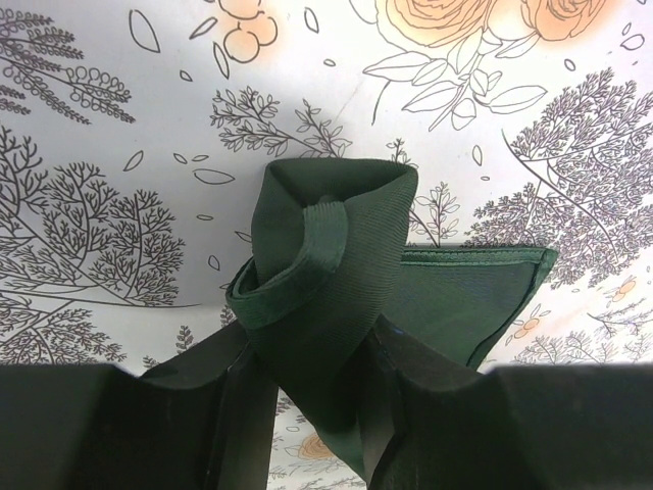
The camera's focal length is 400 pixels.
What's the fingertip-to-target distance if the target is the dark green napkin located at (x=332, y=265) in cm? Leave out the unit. 6.2
